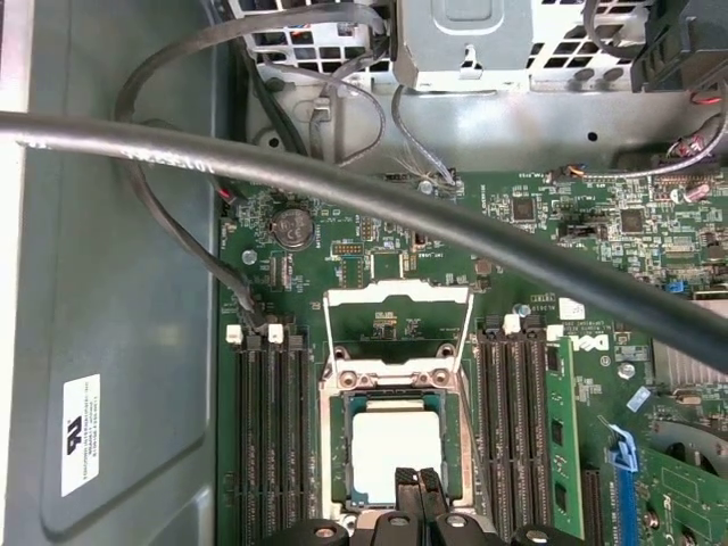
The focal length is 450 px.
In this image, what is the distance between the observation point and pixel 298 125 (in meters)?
0.265

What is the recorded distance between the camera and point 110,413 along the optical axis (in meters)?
0.140

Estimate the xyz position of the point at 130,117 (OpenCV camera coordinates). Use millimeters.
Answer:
(-76, -52, 144)

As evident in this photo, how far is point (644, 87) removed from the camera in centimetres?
19.7

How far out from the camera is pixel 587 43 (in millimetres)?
233

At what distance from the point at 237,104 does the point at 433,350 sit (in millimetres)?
180

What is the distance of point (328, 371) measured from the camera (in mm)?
228

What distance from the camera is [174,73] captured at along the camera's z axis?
0.193 meters

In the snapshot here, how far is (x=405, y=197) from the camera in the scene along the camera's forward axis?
5.6 centimetres

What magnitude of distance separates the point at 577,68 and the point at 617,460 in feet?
0.699

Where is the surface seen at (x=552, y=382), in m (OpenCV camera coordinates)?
(0.091, 0.051, 0.218)

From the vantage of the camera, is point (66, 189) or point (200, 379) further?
point (200, 379)

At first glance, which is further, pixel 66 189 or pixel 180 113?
pixel 180 113

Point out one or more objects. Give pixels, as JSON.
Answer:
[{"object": "cable", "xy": [340, 188]}, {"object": "cpu cover", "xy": [398, 289]}]

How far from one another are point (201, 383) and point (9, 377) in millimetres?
119

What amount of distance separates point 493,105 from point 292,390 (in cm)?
19.7

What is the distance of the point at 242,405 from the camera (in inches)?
8.88

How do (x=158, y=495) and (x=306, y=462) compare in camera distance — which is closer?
(x=158, y=495)
